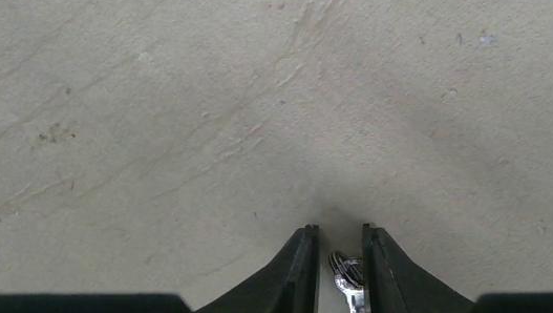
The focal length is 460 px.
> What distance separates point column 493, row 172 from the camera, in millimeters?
About 136 mm.
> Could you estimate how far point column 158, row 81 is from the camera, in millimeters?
About 157 mm.
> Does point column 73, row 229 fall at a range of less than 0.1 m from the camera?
No.
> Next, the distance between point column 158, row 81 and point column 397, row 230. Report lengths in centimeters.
About 9.3 cm.
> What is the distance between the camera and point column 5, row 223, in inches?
About 7.3 in.
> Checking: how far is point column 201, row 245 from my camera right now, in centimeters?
About 16.8 cm.
